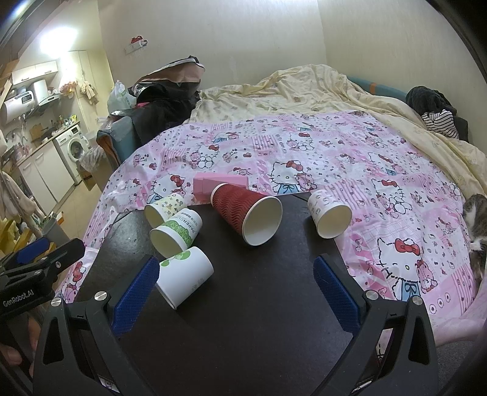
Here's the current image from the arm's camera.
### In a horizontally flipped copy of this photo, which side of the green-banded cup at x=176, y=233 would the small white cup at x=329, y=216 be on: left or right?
Left.

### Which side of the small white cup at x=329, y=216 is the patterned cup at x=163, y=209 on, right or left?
Left.

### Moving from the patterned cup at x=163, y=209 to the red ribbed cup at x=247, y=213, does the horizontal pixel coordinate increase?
Yes.

